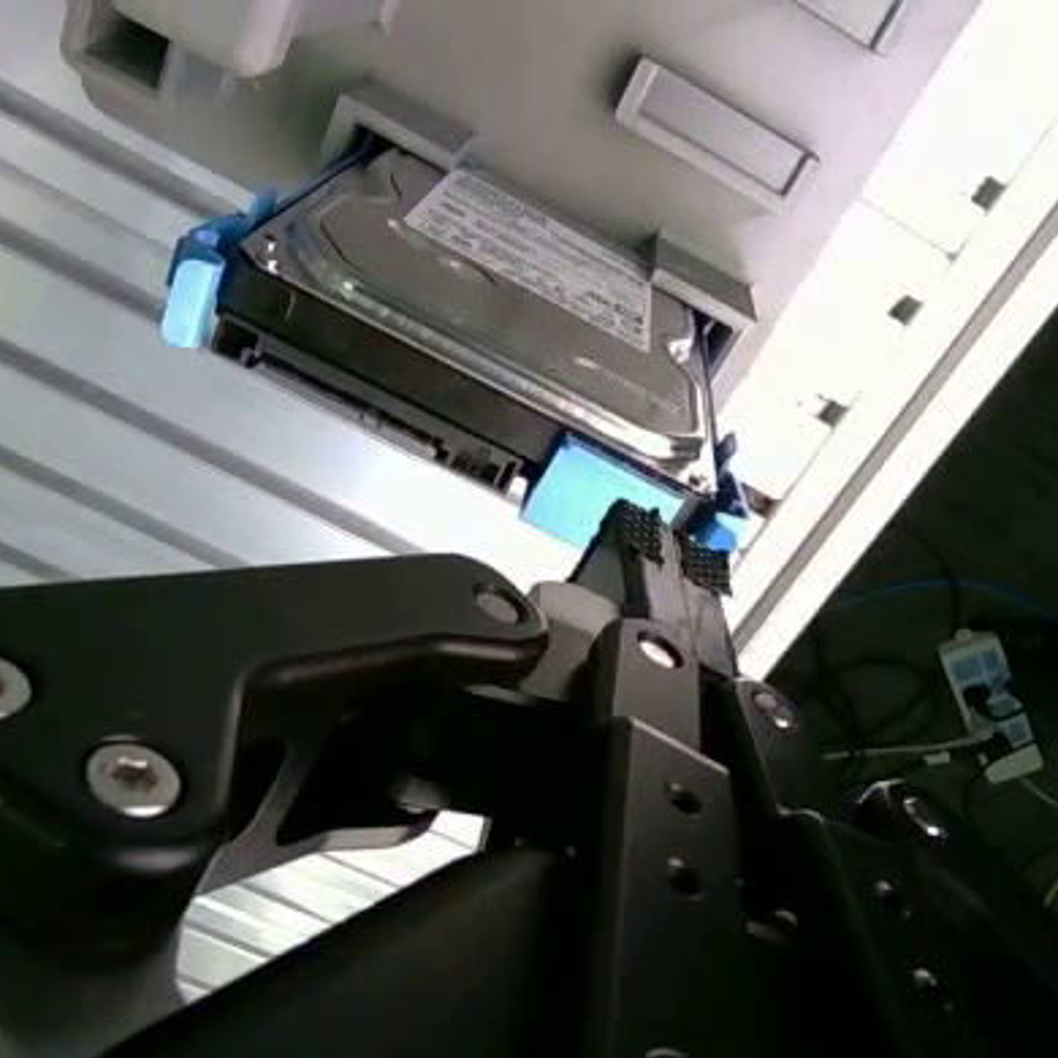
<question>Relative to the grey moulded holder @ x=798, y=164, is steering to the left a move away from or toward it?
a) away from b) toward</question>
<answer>a)</answer>
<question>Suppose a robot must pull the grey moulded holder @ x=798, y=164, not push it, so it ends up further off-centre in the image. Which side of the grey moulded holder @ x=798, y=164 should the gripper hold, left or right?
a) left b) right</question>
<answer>b)</answer>
